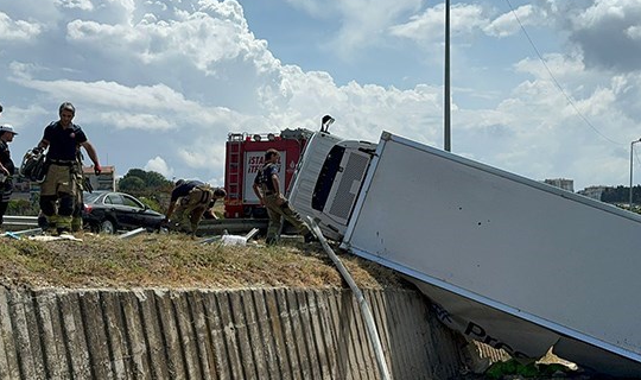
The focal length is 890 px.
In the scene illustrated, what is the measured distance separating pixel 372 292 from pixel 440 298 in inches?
81.5

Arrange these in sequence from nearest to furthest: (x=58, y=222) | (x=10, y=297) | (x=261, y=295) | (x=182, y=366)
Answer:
(x=10, y=297) < (x=182, y=366) < (x=261, y=295) < (x=58, y=222)

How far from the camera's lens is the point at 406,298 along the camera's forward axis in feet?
41.3

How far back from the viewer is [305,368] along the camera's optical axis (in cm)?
883

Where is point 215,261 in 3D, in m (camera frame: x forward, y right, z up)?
(8.76, -1.04, -0.71)

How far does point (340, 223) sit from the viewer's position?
1326 centimetres

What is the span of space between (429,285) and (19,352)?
26.5ft

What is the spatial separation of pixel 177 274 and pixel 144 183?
1681 inches

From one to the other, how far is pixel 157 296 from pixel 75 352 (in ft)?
3.52

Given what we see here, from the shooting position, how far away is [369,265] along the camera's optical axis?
1262cm

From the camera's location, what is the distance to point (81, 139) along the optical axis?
419 inches

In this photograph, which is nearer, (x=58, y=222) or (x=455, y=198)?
(x=58, y=222)

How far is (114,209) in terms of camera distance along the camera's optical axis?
20585mm

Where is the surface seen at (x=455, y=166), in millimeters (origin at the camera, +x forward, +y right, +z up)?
(12656, 1889, 325)

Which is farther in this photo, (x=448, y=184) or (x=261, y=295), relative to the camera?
(x=448, y=184)

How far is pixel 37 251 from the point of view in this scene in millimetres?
6698

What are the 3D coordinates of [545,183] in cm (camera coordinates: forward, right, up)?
(1238, 307, 9)

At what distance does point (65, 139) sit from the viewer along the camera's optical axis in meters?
10.5

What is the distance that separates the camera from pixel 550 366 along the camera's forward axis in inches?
535

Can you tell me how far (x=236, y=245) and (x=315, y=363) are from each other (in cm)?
245

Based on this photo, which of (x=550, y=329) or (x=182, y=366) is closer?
(x=182, y=366)

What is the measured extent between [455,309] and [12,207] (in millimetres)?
14547

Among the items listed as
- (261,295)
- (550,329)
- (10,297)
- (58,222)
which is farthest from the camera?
(550,329)
